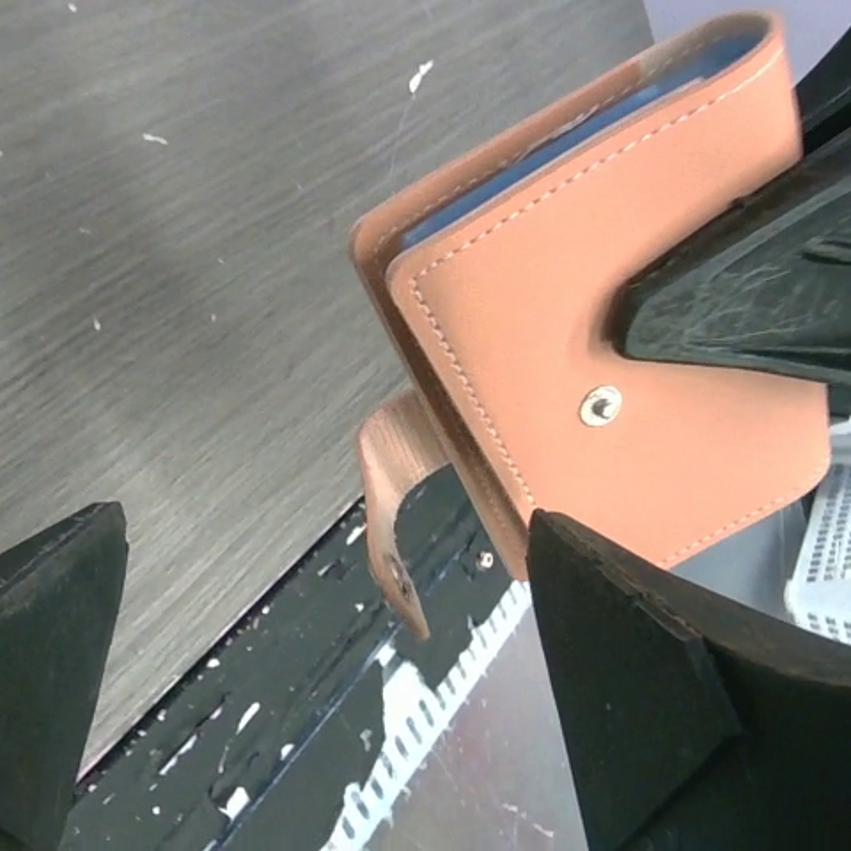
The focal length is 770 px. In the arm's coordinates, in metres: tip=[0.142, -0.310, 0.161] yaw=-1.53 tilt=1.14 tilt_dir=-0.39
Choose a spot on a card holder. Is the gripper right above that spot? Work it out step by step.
Card holder: pixel (663, 451)
Spot straight below the gripper: (34, 513)
Gap right in the image ~ 0.059 m
Gap up in the image ~ 0.015 m
Image right, in the arm's axes = (cos(yaw), sin(yaw)) = (cos(-1.53), sin(-1.53)) = (0.041, -0.999)
Image up, in the arm's axes = (-sin(yaw), cos(yaw)) = (0.999, 0.041)
Move = gap right * image right + gap up * image up = 0.059 * (0.041, -0.999) + 0.015 * (0.999, 0.041) = (0.017, -0.058) m
Target = tip + move = (0.142, -0.310) + (0.017, -0.058) = (0.159, -0.368) m
Distance to move = sqrt(0.017**2 + (-0.058)**2) = 0.060 m
Lined up (within 0.02 m)? 0.060 >= 0.02, so no
